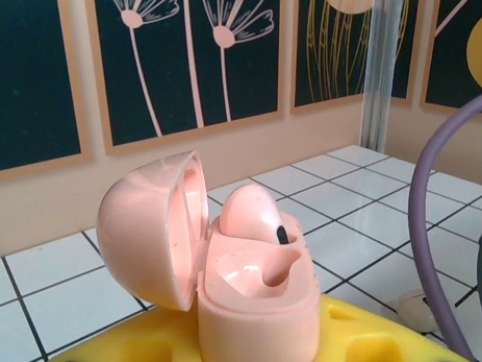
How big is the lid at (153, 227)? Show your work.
Actual size ≈ 2.8 cm
Edge pixels: (153, 162), (153, 304)
Size in pixels = 304 − 162 = 142 px
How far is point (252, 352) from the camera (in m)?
0.065
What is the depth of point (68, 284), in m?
0.466
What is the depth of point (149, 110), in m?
0.587
